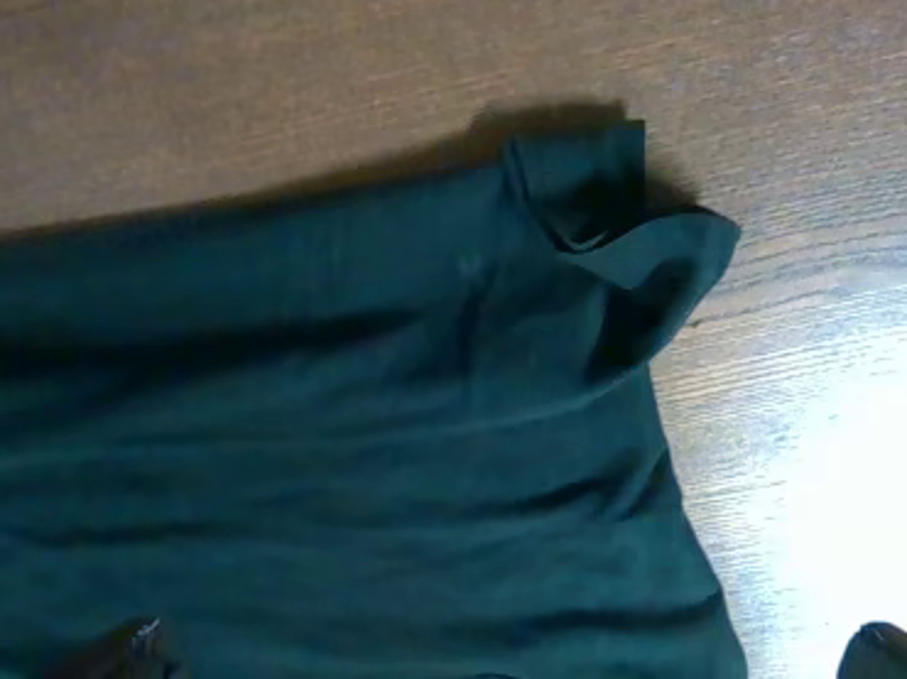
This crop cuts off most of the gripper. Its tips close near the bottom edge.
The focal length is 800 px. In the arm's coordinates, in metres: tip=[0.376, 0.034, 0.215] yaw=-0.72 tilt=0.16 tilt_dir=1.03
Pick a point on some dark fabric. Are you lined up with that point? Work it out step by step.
Dark fabric: at (273, 425)
Spot straight below the gripper: (527, 317)
Offset right in the image ≈ -0.103 m
Offset up in the image ≈ -0.049 m
Image right, in the arm's axes = (cos(yaw), sin(yaw)) = (cos(-0.72), sin(-0.72)) = (0.752, -0.659)
Image up, in the arm's axes = (-sin(yaw), cos(yaw)) = (0.659, 0.752)
Move = offset right × image right + offset up × image up = -0.103 × (0.752, -0.659) + (-0.049) × (0.659, 0.752) = (-0.110, 0.031) m
Goal = tip + move = (0.376, 0.034) + (-0.110, 0.031) = (0.266, 0.065) m
Distance to move = √((-0.110)² + 0.031²) = 0.114 m
Lined up (within 0.02 m)? 0.114 ≥ 0.02, so no
